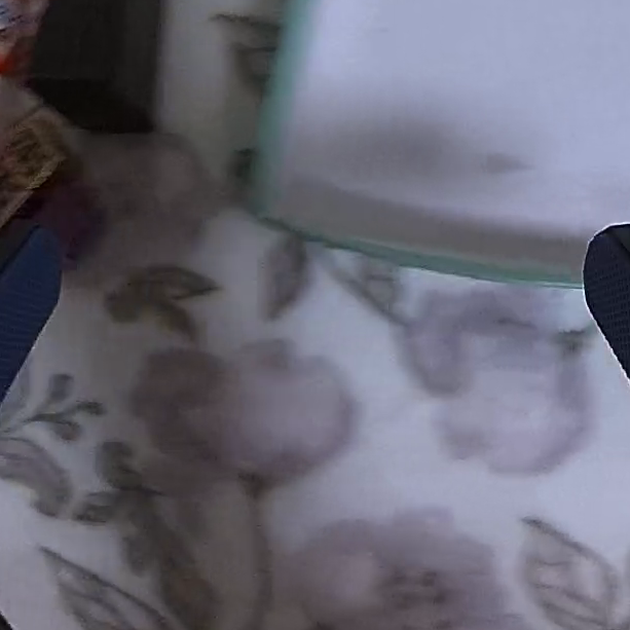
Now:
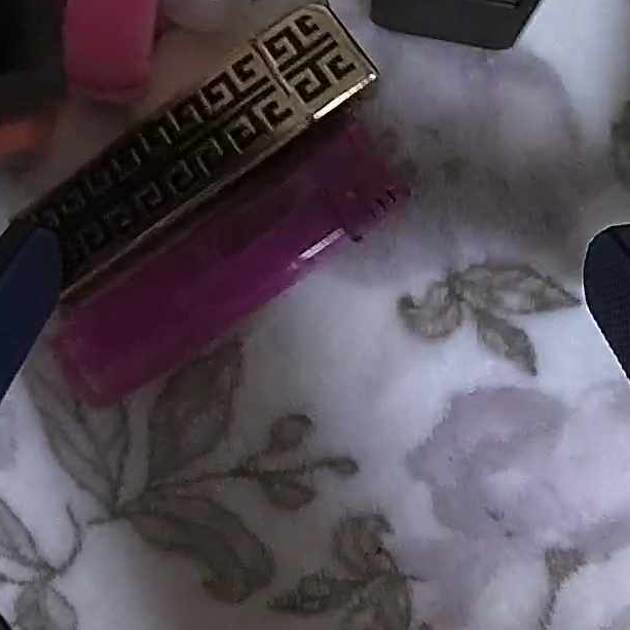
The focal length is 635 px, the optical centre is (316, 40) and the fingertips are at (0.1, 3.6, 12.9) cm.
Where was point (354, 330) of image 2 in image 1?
[86, 317]
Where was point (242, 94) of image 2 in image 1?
out of view
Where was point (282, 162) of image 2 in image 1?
[28, 217]
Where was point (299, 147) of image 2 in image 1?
[34, 207]
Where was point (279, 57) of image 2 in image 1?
[15, 155]
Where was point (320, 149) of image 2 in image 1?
[45, 207]
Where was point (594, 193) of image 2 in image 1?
[215, 213]
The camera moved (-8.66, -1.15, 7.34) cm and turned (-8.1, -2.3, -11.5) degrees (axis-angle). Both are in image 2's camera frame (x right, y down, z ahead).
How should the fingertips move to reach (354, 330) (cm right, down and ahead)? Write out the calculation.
Match in image 1: (86, 317)
Lens distortion: too large to triangulate
Depth ≈ 11.6 cm
Right of the camera ≈ 0.8 cm
Down from the camera ≈ 5.7 cm
From the fingertips = (right, down, depth) - fingertips = (0.8, 5.7, 11.6) - (0.1, 3.6, 12.9) = (0.7, 2.1, -1.3) cm
Between the fingers? maybe
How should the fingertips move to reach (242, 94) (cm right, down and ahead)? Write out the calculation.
Match in image 1: out of view, so can't triangulate
Depth ≈ 11.8 cm
Right of the camera = (x - centre x) · depth / focal length = (242 - 316) · 11.8 / 635 = -1.4 cm
Down from the camera = (y - centre y) · depth / focal length = (94 - 40) · 11.8 / 635 = 1.0 cm
From the fingertips = (right, down, depth) - fingertips = (-1.4, 1.0, 11.8) - (0.1, 3.6, 12.9) = (-1.5, -2.6, -1.1) cm
Between the fingers? no
